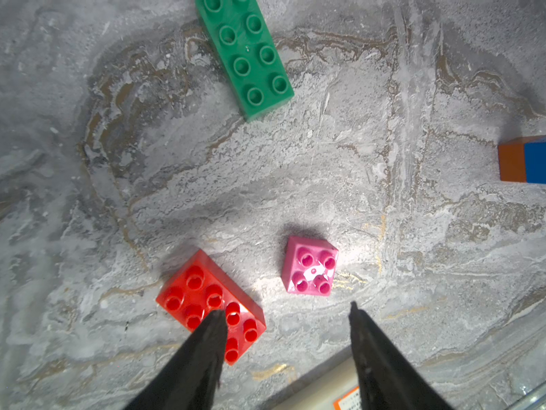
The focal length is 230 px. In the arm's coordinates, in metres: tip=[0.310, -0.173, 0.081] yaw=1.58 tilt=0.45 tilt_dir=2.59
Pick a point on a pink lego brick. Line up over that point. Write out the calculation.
Pink lego brick: at (310, 259)
Where the gripper would land: (264, 260)
Error right in the picture ≈ 0.027 m
Error up in the picture ≈ 0.006 m
Picture right, in the arm's axes = (cos(yaw), sin(yaw)) = (cos(1.58), sin(1.58)) = (-0.009, 1.000)
Picture up, in the arm's axes = (-sin(yaw), cos(yaw)) = (-1.000, -0.009)
Move = error right × picture right + error up × picture up = 0.027 × (-0.009, 1.000) + 0.006 × (-1.000, -0.009) = (-0.006, 0.027) m
Goal = tip + move = (0.310, -0.173) + (-0.006, 0.027) = (0.304, -0.146) m
Distance to move = √((-0.006)² + 0.027²) = 0.028 m
Lined up before moving (within 0.02 m)? 0.028 ≥ 0.02, so no
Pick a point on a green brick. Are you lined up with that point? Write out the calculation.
Green brick: at (233, 20)
Where the gripper would land: (264, 260)
Error right in the picture ≈ -0.019 m
Error up in the picture ≈ 0.138 m
Picture right, in the arm's axes = (cos(yaw), sin(yaw)) = (cos(1.58), sin(1.58)) = (-0.009, 1.000)
Picture up, in the arm's axes = (-sin(yaw), cos(yaw)) = (-1.000, -0.009)
Move = error right × picture right + error up × picture up = -0.019 × (-0.009, 1.000) + 0.138 × (-1.000, -0.009) = (-0.138, -0.020) m
Goal = tip + move = (0.310, -0.173) + (-0.138, -0.020) = (0.172, -0.193) m
Distance to move = √((-0.138)² + (-0.020)²) = 0.139 m
Lined up (within 0.02 m)? 0.139 ≥ 0.02, so no
